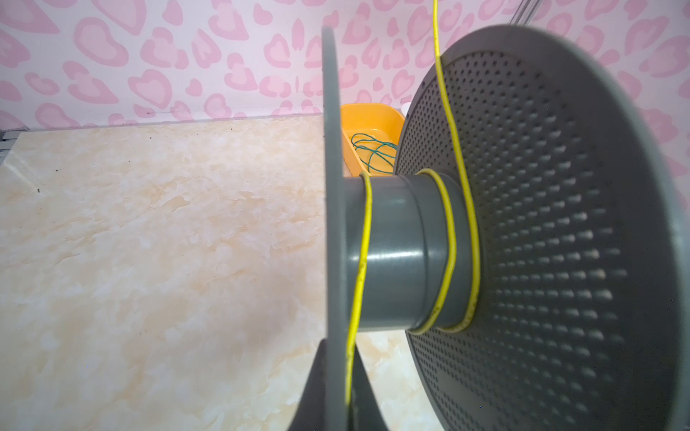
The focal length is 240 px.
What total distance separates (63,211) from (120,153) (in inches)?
5.33

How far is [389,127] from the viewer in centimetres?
59.3

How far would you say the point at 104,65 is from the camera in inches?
17.73

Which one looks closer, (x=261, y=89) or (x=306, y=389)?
(x=306, y=389)

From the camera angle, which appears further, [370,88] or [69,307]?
[370,88]

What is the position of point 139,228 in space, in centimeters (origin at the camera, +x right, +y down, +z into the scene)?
(-30.4, 1.9, 37.6)

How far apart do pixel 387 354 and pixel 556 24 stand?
82.9 centimetres

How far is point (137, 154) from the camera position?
461 millimetres

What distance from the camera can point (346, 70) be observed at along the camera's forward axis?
612 millimetres

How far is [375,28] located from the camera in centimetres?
56.2

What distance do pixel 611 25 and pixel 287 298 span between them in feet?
2.762

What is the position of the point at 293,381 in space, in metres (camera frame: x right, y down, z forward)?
(-0.051, 0.187, 0.290)

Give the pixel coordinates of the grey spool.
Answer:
(392, 254)

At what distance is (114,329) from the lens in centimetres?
29.4

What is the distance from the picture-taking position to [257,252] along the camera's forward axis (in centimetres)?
38.1

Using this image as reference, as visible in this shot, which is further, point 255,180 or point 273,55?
point 273,55

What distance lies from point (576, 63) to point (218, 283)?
1.264ft

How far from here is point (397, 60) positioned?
63.6 centimetres

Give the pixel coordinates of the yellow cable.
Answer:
(452,243)
